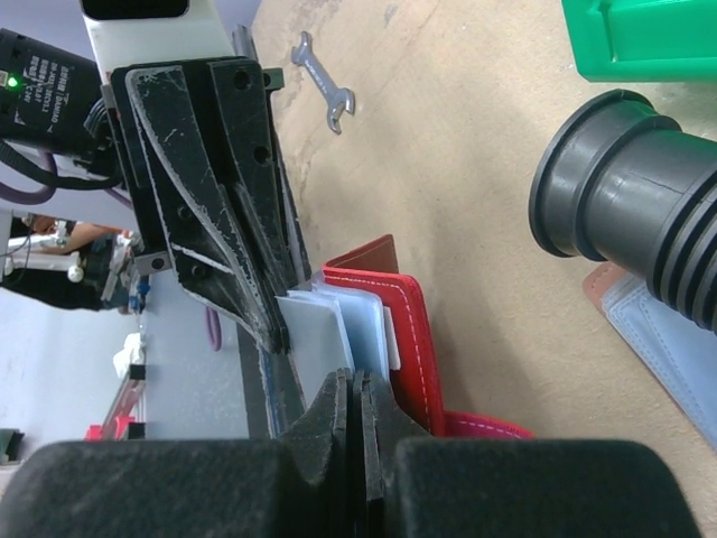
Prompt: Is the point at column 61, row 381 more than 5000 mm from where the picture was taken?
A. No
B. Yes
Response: A

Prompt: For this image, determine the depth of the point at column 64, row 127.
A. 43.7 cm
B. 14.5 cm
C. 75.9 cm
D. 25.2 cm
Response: D

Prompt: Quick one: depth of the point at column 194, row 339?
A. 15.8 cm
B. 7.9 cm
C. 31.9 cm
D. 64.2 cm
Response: D

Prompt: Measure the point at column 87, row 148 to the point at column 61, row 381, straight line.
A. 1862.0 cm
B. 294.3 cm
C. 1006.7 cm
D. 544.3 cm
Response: B

